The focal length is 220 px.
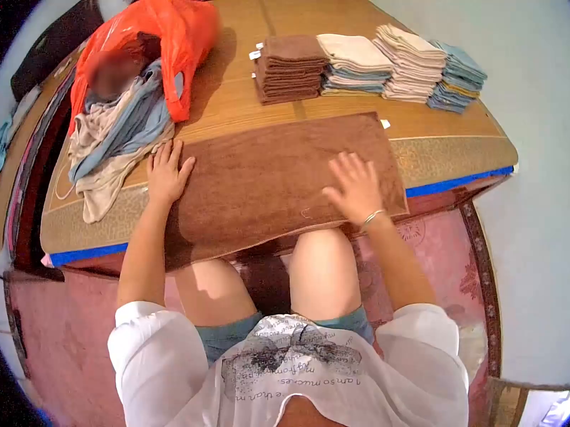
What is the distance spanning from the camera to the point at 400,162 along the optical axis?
1.488ft

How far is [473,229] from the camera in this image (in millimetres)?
807

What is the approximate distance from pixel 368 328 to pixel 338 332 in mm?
118

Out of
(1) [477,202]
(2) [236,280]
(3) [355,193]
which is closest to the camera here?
(3) [355,193]

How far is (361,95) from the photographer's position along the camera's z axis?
0.500 m

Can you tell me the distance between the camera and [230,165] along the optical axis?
0.435 metres

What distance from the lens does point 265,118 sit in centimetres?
47.2

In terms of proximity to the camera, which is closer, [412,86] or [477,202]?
[412,86]

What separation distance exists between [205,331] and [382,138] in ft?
1.941

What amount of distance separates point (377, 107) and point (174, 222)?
0.561 metres

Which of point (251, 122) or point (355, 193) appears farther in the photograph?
point (251, 122)

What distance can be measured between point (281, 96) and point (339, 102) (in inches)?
5.92

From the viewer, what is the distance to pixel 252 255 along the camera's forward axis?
2.736 ft

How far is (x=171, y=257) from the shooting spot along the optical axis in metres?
0.411

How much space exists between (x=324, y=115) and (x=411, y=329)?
48.5cm

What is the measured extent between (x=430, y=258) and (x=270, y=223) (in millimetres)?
832

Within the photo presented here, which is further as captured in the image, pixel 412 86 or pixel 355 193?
pixel 412 86

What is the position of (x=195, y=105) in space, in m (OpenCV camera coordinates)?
(-0.236, -0.272, 0.476)

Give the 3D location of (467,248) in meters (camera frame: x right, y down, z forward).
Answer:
(0.929, 0.190, 0.822)

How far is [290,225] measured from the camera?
1.420 feet

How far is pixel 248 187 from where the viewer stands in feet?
1.403

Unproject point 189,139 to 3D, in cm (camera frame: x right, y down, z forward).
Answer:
(-22.2, -16.6, 44.9)

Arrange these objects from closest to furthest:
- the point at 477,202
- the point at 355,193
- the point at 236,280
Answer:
the point at 355,193, the point at 236,280, the point at 477,202
